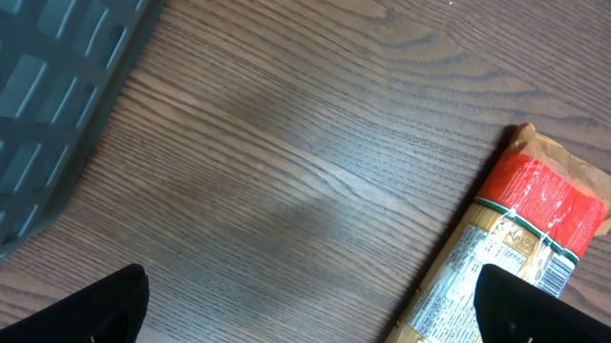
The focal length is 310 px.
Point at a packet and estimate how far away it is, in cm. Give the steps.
Position in the image: (537, 213)
Endpoints: (455, 231), (559, 296)
Size in pixels = sqrt((559 - 455)**2 + (296 - 231)**2) = 123 px
Physical size ~ 8.0 cm
Distance = focal length * physical size / size in pixels = 310 * 8.0 / 123 = 20.2 cm
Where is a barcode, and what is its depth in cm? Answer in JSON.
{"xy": [552, 281], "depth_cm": 20.7}
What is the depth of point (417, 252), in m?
0.229
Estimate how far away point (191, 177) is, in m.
0.218
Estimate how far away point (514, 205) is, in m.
0.204
